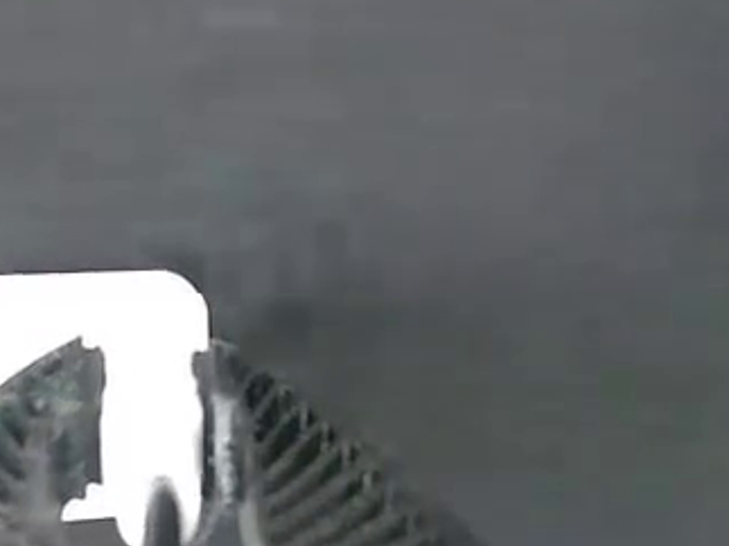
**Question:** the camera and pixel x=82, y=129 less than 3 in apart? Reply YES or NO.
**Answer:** NO

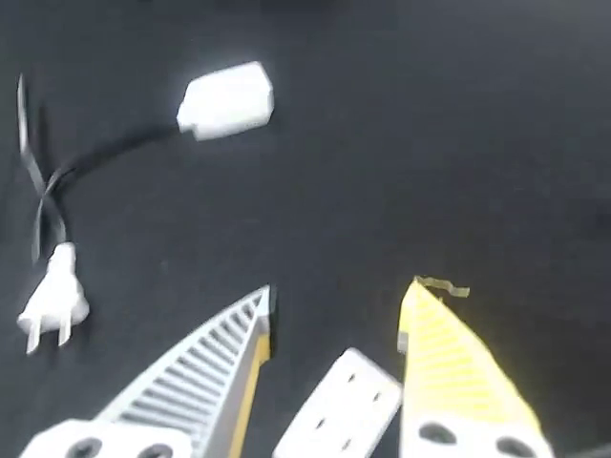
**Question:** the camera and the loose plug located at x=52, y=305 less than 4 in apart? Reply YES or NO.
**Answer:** NO

